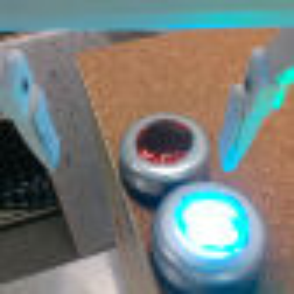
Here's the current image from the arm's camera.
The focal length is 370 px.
the glowing cyan button located at (x=211, y=225) physical width: 0.040m
